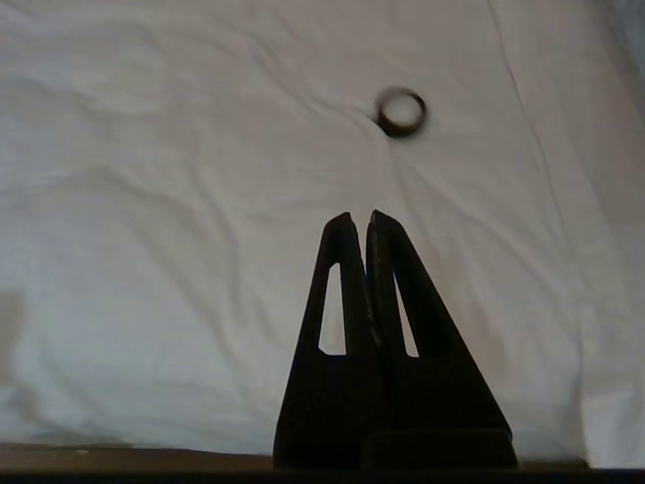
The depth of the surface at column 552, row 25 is 46 cm.
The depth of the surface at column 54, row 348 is 35 cm.
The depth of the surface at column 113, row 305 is 36 cm.
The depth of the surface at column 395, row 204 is 41 cm.
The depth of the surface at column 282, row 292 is 37 cm.
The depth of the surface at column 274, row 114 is 46 cm.
